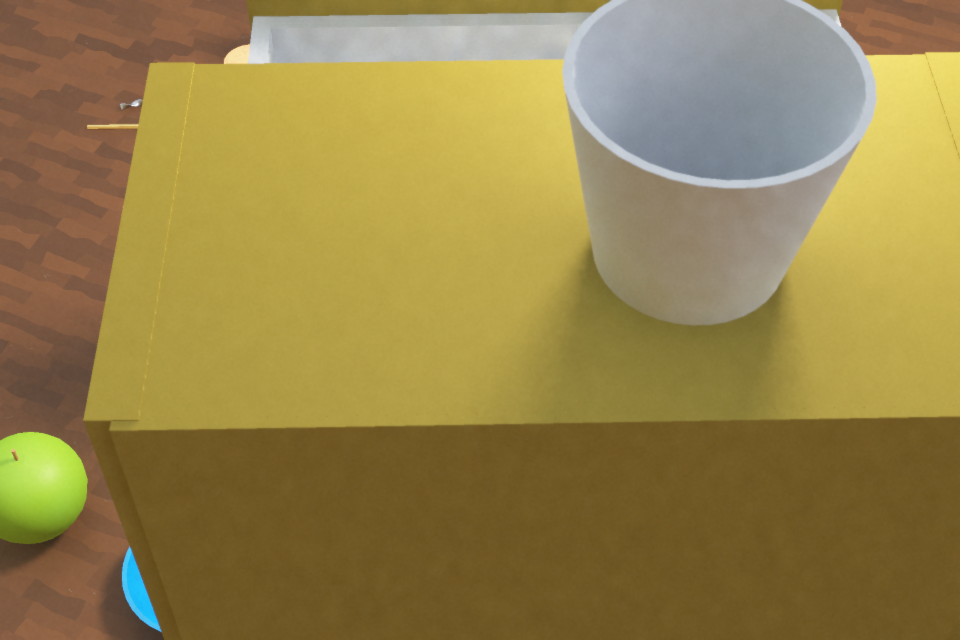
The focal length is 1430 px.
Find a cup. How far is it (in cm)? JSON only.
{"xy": [709, 123], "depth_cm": 47.8}
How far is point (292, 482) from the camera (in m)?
0.457
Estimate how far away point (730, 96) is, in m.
0.469
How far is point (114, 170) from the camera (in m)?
1.182
